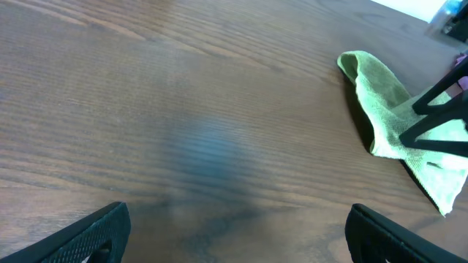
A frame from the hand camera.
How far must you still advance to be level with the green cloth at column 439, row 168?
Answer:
The approach depth from the fingertips to the green cloth at column 439, row 168 is about 7.6 inches.
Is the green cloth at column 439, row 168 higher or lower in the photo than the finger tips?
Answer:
In the photo, the green cloth at column 439, row 168 appears higher than the finger tips.
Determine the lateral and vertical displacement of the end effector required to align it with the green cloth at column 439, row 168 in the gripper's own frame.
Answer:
In the end effector's frame, pointing the fingers straight at the green cloth at column 439, row 168 calls for a shift of 10.9 inches to the right and 4.4 inches down.
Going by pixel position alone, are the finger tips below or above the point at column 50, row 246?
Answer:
In the camera image, the finger tips are above the point at column 50, row 246.
